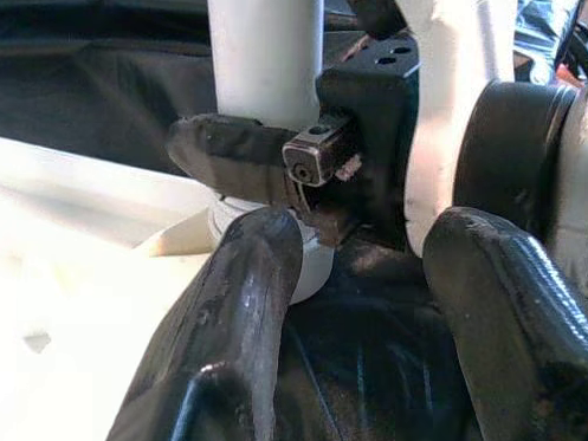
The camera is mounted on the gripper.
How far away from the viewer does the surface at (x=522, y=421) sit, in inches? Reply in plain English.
The distance from the camera to the surface at (x=522, y=421) is 2.4 inches.
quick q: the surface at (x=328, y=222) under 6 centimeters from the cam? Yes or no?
No.
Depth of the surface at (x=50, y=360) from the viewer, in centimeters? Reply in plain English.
The z-distance from the camera to the surface at (x=50, y=360) is 17.9 centimeters.
